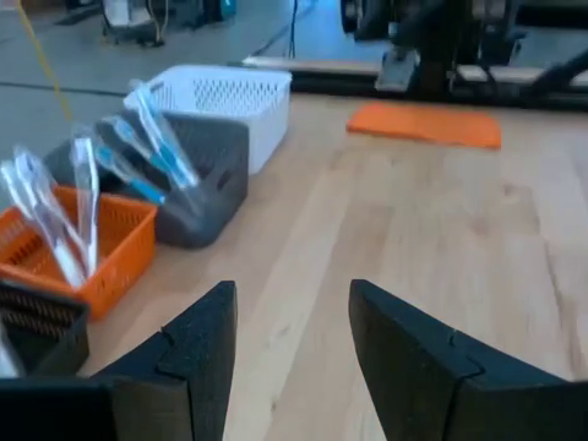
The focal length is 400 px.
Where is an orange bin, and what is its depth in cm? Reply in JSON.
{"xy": [20, 257], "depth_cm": 40.2}
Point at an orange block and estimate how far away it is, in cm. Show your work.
Pixel: (447, 126)
Opposite edges: (354, 114), (500, 132)
Size in the image = √((500 - 354)² + (132 - 114)²) = 147 px
True size ≈ 19.9 cm
Distance = focal length × true size / size in the image = 400 × 19.9 / 147 = 54.1 cm
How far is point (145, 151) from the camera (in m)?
0.47
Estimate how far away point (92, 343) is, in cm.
32.8
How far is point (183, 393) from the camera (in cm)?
5.7
